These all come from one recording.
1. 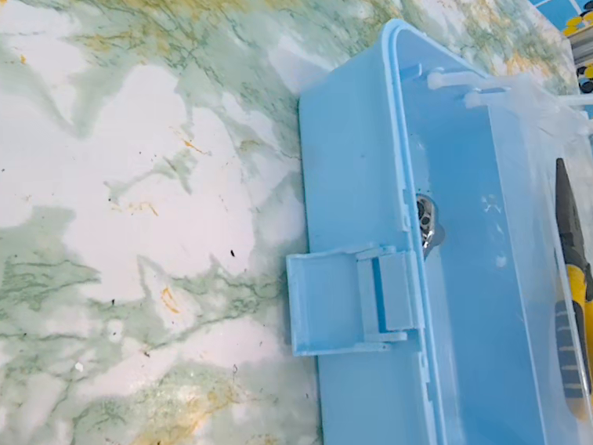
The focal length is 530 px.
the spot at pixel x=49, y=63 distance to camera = 8.1 inches
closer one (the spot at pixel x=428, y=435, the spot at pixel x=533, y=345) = The spot at pixel x=428, y=435
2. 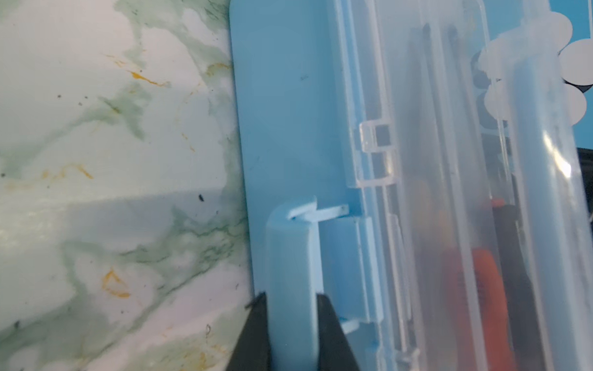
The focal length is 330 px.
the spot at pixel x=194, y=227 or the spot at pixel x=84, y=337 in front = The spot at pixel x=84, y=337
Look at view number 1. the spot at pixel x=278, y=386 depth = 10.4 inches
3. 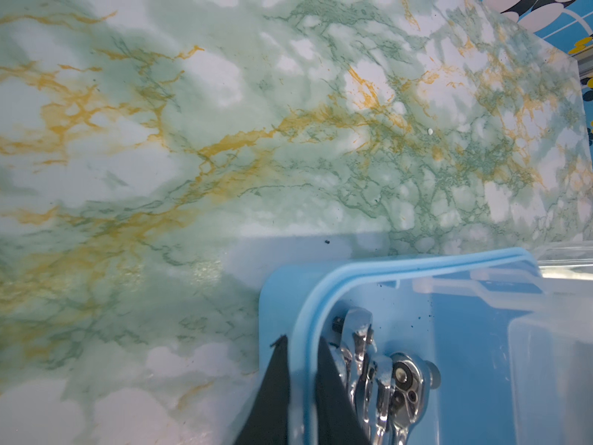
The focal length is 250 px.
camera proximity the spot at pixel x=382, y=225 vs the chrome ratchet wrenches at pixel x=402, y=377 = The chrome ratchet wrenches at pixel x=402, y=377
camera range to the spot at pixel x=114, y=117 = 4.5 inches
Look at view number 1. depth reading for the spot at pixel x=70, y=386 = 7.5 inches
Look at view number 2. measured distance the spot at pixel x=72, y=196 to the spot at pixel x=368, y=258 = 3.9 inches
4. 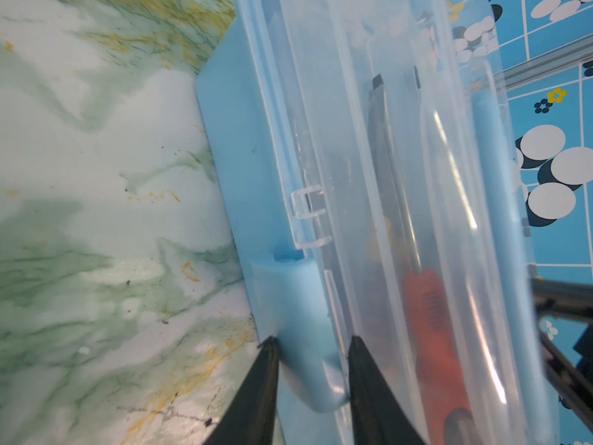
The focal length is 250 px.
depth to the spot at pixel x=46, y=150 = 4.2 inches
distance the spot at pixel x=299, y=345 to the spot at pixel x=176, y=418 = 3.5 inches
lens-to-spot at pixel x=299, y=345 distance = 3.5 inches
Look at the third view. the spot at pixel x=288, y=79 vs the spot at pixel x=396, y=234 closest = The spot at pixel x=288, y=79
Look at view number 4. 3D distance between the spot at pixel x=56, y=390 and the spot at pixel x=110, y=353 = 0.7 inches
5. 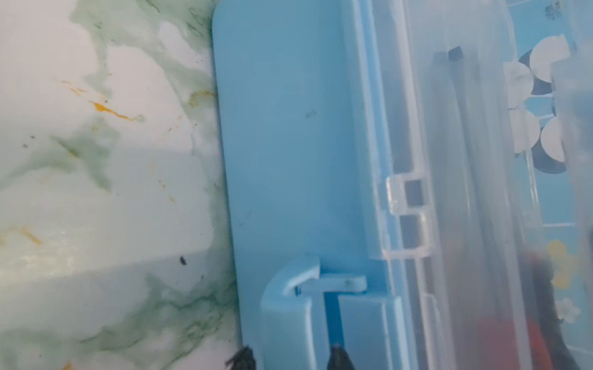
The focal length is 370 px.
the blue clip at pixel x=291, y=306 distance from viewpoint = 3.6 inches
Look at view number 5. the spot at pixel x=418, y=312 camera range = 4.1 inches
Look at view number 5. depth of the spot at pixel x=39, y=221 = 3.8 inches
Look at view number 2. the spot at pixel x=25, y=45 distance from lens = 3.8 inches
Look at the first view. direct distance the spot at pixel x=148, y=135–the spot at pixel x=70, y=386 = 4.2 inches
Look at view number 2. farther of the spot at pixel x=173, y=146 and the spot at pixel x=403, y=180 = The spot at pixel x=173, y=146
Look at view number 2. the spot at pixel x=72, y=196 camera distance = 4.3 inches
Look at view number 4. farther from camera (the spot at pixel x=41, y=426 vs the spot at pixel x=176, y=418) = The spot at pixel x=176, y=418
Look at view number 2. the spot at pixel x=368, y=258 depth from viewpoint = 4.3 inches
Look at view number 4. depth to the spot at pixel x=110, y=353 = 4.6 inches
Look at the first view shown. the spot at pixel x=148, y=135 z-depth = 9.3 inches
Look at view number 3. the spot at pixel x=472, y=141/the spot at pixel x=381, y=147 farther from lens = The spot at pixel x=472, y=141
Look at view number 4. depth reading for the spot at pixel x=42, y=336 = 4.1 inches
